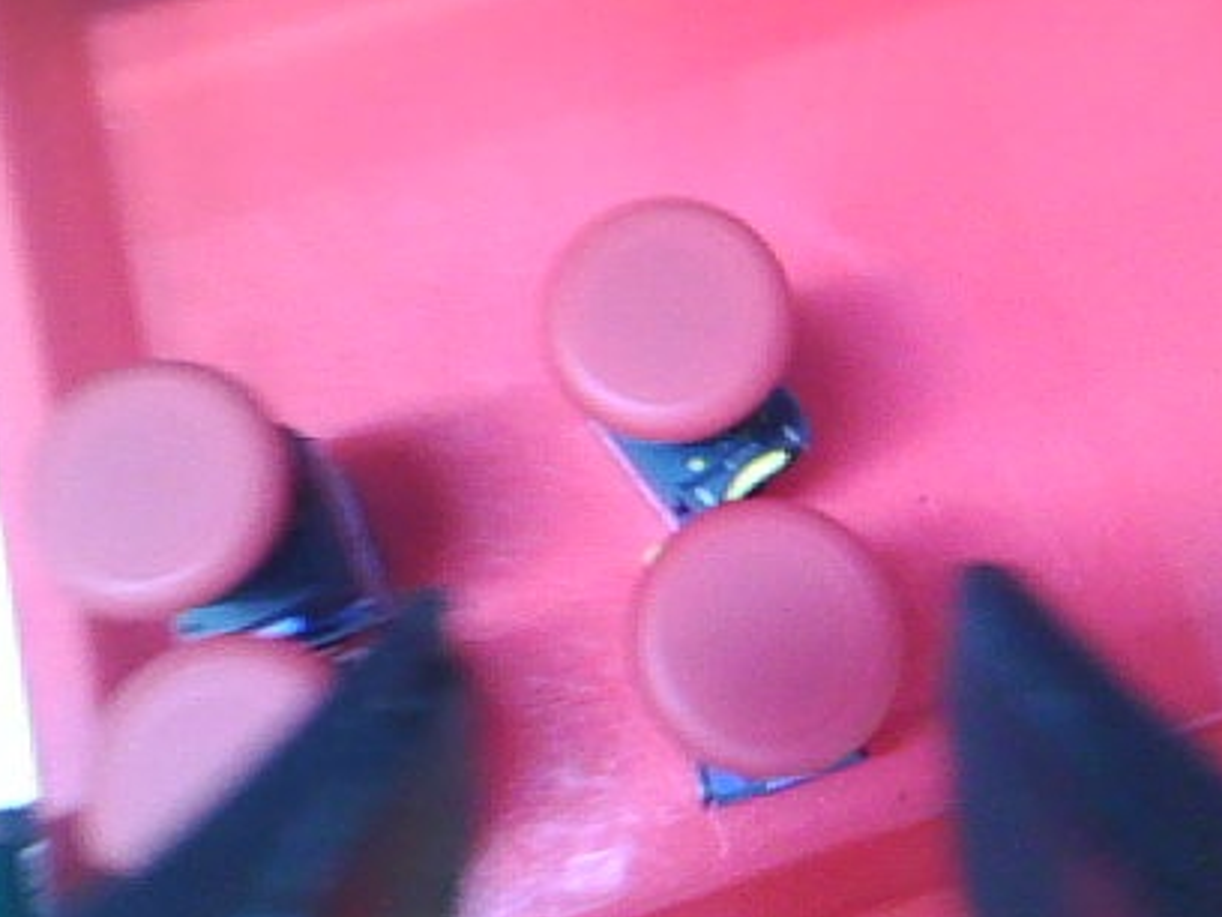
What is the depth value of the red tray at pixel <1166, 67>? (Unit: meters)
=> It's about 0.312 meters away.
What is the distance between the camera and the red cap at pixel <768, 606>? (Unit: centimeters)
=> About 20.3 centimeters.
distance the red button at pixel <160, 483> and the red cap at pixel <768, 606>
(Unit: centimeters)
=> It's about 8.8 centimeters.
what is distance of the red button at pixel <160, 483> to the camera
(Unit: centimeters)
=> Maybe 21.0 centimeters.
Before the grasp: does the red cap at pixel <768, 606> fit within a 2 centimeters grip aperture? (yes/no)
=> No.
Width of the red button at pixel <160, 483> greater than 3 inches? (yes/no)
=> No.
